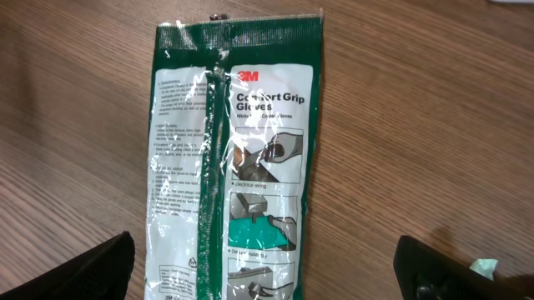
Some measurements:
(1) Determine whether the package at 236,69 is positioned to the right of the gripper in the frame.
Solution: no
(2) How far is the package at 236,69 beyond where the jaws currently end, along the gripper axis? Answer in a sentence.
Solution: The along-axis distance from the fingertips to the package at 236,69 works out to 13.7 cm.
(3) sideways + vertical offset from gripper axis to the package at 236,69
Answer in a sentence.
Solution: Aligning the claw with the package at 236,69 in the end effector's frame takes 2.2 cm to the left and 4.1 cm up.
